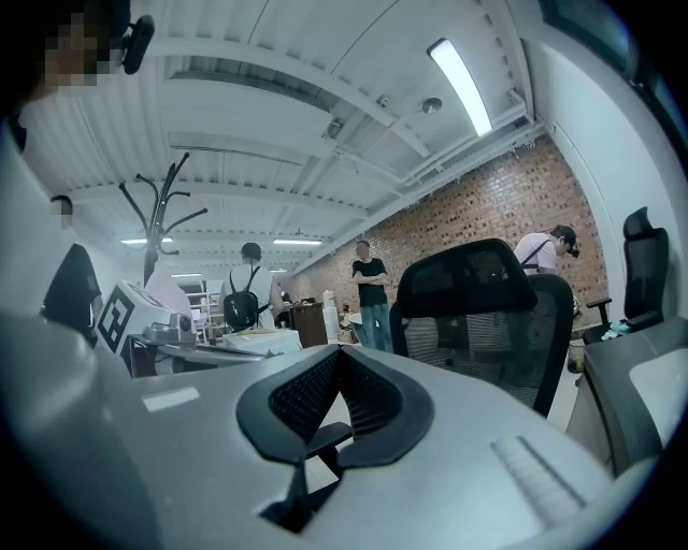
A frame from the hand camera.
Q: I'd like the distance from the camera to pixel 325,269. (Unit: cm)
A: Maybe 501.1 cm.
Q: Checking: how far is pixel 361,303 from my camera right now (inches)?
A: Roughly 80.8 in from the viewpoint.
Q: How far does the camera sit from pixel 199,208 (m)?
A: 2.195 m.
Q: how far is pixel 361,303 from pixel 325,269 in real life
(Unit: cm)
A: Somewhere around 310.0 cm.
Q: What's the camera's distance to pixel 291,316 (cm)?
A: Approximately 196.9 cm.
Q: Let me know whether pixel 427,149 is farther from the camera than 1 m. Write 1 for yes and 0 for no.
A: 1
